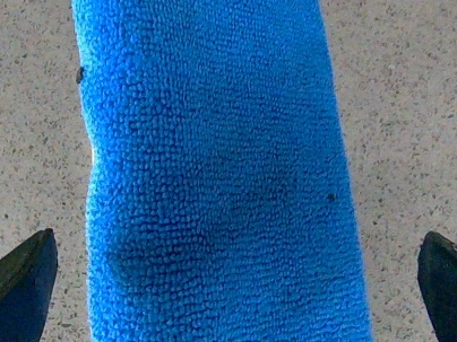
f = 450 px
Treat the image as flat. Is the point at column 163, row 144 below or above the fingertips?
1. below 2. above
2. above

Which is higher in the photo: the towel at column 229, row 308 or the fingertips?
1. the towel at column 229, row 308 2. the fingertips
2. the fingertips

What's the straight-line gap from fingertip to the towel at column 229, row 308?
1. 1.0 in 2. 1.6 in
1. 1.0 in

